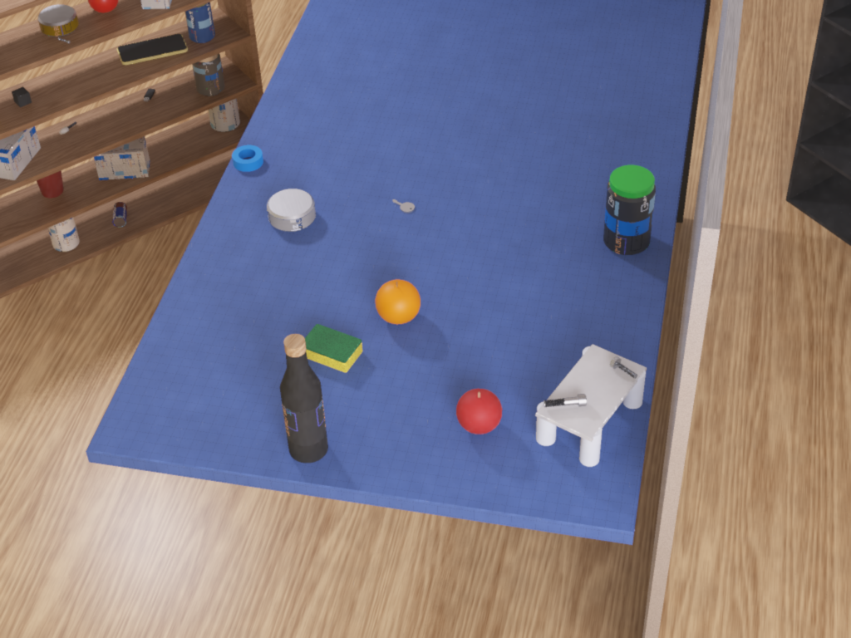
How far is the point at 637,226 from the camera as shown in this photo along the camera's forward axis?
2415mm

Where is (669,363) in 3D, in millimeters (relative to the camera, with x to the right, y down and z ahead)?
(546, 99, 3200)

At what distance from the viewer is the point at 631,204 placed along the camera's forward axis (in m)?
2.381

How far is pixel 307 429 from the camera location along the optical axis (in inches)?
82.76

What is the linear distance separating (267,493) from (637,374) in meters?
1.063

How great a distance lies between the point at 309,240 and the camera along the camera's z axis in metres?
2.520

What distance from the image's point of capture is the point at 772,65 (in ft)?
13.167

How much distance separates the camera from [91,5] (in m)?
3.209

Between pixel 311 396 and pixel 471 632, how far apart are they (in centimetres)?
84.9

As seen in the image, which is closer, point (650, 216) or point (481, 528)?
point (650, 216)

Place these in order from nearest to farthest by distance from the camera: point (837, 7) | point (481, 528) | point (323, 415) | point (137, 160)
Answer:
point (323, 415) → point (481, 528) → point (837, 7) → point (137, 160)

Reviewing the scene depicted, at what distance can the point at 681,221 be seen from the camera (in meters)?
3.538

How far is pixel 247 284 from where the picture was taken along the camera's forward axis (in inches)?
96.17

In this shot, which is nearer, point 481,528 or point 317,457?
point 317,457

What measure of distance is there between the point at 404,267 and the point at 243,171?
0.408 metres

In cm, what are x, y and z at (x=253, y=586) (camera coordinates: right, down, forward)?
(-33.8, 52.5, 280.1)

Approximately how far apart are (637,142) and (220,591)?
1.183 meters
